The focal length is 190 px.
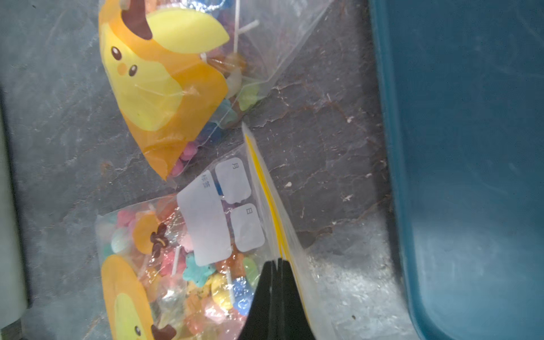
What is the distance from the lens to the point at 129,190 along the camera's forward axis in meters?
0.189

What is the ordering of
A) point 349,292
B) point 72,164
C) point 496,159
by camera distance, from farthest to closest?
point 72,164 → point 349,292 → point 496,159

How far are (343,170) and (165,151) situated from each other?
127mm

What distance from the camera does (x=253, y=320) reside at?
6.1cm

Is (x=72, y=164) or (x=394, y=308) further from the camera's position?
(x=72, y=164)

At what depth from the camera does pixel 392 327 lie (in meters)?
0.117

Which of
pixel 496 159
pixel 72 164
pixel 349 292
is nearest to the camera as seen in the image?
pixel 496 159

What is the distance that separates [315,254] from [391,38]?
0.135 metres

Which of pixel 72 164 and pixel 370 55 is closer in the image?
pixel 370 55

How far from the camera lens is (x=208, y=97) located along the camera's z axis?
0.123m

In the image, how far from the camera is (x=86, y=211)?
21.1 cm

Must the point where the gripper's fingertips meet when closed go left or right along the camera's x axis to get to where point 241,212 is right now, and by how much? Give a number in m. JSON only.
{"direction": "left", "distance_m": 0.023}

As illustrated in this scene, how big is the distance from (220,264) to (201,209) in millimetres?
39

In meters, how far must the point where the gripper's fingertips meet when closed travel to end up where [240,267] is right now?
0.050

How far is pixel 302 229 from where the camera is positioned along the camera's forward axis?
134 millimetres

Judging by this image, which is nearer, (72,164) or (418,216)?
(418,216)

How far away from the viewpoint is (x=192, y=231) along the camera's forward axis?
13.6cm

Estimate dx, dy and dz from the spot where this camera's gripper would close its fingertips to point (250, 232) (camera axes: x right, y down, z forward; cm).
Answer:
(-1.7, -0.6, 3.9)

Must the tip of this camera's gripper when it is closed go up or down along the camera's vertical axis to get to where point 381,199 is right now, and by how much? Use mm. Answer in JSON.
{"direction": "up", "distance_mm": 30}

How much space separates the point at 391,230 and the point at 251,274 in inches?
3.81

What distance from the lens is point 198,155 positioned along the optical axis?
161mm

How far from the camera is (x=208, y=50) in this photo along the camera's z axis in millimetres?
110

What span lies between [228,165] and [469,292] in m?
0.156

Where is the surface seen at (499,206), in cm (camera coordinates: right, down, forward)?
(11.6, 2.0, 9.8)

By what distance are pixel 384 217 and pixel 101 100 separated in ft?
0.917

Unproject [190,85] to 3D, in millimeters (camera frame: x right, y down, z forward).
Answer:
(-52, -46, 117)

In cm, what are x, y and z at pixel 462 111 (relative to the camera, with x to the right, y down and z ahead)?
(10.1, -2.7, 10.2)
